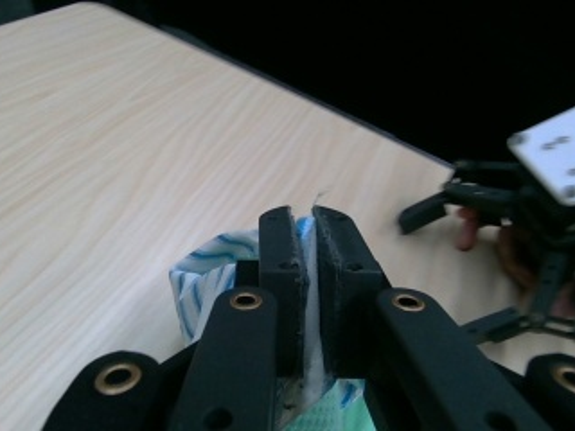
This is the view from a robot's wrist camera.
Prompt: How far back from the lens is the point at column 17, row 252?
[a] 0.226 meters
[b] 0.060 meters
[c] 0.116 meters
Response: a

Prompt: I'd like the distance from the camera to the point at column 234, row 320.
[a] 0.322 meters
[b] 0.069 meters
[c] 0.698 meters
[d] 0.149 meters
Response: b

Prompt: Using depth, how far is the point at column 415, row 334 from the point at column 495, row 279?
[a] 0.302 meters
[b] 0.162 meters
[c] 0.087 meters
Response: a

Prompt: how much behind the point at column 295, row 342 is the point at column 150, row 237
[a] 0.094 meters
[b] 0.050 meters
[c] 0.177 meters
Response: c

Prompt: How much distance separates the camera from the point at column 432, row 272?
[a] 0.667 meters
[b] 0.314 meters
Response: b

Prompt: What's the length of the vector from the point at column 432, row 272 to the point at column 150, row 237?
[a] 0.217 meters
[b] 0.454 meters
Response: a

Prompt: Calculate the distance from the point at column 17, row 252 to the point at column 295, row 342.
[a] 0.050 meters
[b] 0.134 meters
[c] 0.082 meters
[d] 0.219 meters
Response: d

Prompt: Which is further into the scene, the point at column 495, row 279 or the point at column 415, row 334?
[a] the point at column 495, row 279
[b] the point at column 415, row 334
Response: a

